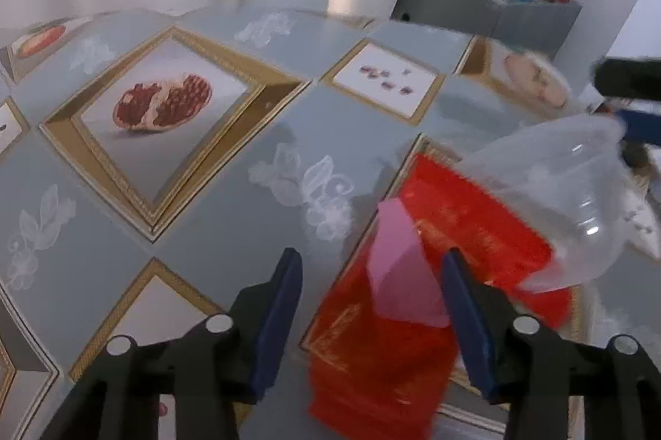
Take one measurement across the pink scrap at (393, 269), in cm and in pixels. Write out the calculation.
True span ≈ 2.3 cm
Edge pixels: (367, 278), (426, 260)
Apparent span = √((426 − 367)² + (278 − 260)²) = 62 px
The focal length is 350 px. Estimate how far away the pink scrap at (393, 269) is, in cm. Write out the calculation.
Depth = focal length × true span ÷ apparent span = 350 × 2.3 ÷ 62 = 13.0 cm
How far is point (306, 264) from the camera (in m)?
0.138
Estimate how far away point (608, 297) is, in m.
0.153
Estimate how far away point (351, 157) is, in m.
0.178
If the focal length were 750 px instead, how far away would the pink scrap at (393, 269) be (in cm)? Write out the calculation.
Depth = focal length × true span ÷ apparent span = 750 × 2.3 ÷ 62 = 27.8 cm
